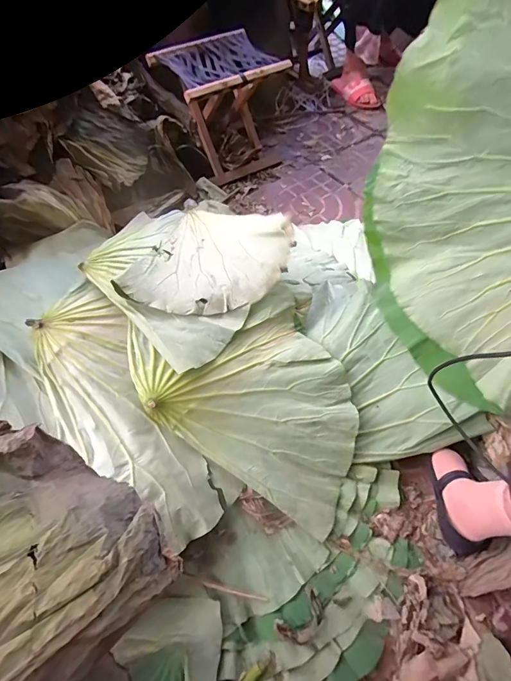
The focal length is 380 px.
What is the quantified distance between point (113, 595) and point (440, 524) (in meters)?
0.575

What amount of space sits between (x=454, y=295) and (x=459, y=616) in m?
0.511

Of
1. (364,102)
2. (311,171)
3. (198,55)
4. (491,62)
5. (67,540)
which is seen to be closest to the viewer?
(67,540)

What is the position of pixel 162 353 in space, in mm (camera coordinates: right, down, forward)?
(-153, 21, 634)

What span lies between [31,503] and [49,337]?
37.7cm

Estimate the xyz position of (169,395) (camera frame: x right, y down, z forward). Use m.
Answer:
(-0.140, 0.089, 0.623)

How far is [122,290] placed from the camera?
26.08 inches

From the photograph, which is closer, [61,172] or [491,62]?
[491,62]

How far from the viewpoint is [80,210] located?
84.3cm

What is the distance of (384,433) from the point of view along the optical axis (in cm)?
67.8

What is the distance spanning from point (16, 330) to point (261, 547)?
1.825ft

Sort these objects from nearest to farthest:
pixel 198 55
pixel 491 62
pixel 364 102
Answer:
pixel 491 62 → pixel 198 55 → pixel 364 102

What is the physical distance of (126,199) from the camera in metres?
1.102

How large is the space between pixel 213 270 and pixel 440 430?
49.6cm

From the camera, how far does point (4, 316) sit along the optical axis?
2.244 feet

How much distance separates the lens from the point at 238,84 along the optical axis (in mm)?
936

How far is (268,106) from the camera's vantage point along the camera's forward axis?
1323mm

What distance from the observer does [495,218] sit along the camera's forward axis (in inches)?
25.11

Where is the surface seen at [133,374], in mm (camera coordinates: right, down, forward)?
(-202, 56, 638)

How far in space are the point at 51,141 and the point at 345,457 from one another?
0.891 meters

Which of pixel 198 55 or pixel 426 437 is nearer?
pixel 426 437

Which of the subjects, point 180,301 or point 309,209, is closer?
point 180,301

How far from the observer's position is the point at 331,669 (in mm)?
549
